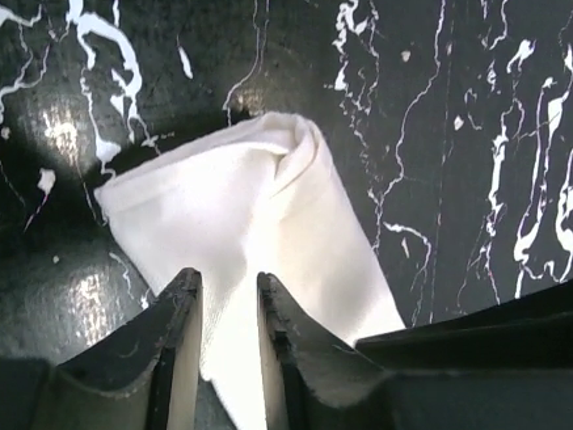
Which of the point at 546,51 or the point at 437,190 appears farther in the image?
the point at 546,51

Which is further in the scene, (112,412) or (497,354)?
(497,354)

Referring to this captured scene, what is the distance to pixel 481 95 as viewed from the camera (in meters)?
0.258

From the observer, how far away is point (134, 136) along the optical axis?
16.5 cm

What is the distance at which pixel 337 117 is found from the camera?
0.691ft

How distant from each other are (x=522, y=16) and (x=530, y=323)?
7.06 inches

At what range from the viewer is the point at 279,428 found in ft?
0.279

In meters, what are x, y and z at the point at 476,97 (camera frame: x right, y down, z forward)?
(0.091, -0.057, 0.256)

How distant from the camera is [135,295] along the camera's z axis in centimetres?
17.8

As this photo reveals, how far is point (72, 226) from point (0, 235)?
2.2 centimetres

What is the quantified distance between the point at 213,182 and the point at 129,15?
0.059 meters

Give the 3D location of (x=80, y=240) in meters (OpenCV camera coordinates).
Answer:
(-0.068, 0.008, 0.162)

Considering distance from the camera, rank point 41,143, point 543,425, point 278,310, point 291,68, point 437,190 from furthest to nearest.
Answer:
1. point 437,190
2. point 291,68
3. point 41,143
4. point 278,310
5. point 543,425

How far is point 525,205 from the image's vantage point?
301 mm

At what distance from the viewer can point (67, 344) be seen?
0.167 meters

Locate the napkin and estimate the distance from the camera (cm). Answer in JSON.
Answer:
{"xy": [251, 207], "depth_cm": 16.2}

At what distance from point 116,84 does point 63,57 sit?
0.017 metres

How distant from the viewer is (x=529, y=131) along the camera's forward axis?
0.941 ft
